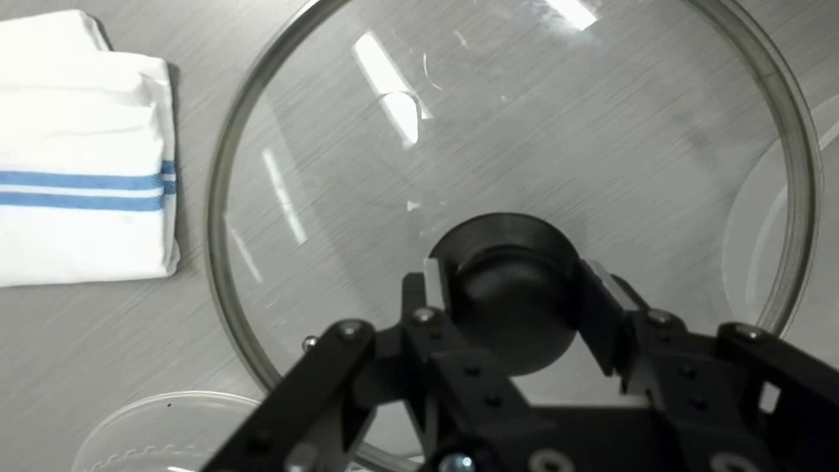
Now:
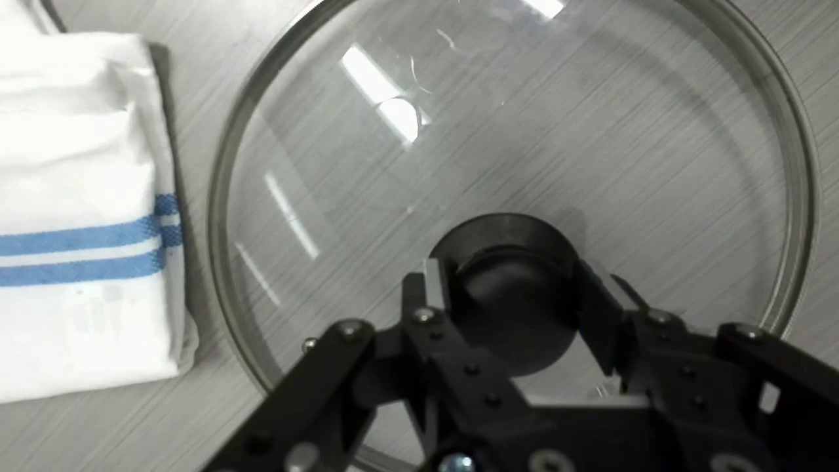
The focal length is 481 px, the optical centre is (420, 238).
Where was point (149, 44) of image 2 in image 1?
[167, 64]
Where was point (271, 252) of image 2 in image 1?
[234, 205]
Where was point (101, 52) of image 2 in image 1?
[137, 68]
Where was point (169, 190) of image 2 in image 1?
[170, 158]
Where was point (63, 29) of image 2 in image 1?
[111, 47]
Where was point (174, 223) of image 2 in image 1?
[172, 179]
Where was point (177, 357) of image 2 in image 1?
[166, 265]
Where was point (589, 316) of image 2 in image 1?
on the gripper
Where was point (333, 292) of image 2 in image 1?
[273, 235]
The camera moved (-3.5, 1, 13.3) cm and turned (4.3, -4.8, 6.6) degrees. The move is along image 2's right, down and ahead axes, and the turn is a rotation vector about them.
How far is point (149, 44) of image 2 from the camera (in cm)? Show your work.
Match in image 1: (167, 64)
Lens distortion: small
Corrected for the turn = (167, 64) rotated by (-4.3, 4.8, -6.6) degrees = (206, 136)
Shift in y = 136 - 44 = 92 px
Pixels from centre = 136 - 238 = -102 px
Depth = (focal length * move down - pixels from centre * move ahead) / shift = (481 * 1 - (-102) * 13.3) / 92 = (481 - (-1356.6)) / 92 = 1837.6 / 92 = 20.0 cm
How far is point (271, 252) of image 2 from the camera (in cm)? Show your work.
Match in image 1: (234, 205)
Lens distortion: small
Corrected for the turn = (234, 205) rotated by (-4.3, 4.8, -6.6) degrees = (279, 260)
Shift in x = 279 - 271 = 8 px, too small to triangulate
Estimated depth ~ 22.4 cm
